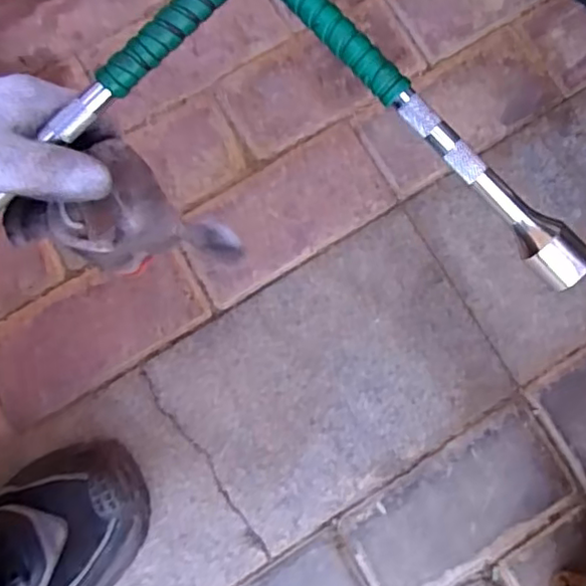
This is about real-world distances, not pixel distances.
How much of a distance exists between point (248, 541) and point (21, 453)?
8.40 inches

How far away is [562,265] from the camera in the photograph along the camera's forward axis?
31.7cm

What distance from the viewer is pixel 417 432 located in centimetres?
57.8

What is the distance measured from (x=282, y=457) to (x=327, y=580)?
10.4 centimetres

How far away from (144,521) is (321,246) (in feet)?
0.87

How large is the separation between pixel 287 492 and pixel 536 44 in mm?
484

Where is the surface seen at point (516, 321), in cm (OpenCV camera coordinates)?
(21.1, 2.1, 57.2)

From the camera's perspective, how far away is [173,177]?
23.65 inches

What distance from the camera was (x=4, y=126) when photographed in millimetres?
316

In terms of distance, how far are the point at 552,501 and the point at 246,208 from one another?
375 millimetres

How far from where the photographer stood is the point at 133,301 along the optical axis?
23.67 inches

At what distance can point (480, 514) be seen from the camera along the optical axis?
567 millimetres

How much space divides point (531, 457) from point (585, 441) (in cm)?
5.1

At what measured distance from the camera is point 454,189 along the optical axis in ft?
1.90

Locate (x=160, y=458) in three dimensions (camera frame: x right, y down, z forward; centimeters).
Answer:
(-11.0, 13.4, 60.0)

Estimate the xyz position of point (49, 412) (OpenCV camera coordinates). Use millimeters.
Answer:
(-208, 94, 609)

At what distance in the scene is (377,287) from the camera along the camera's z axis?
22.83 inches

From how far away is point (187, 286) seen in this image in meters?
0.60
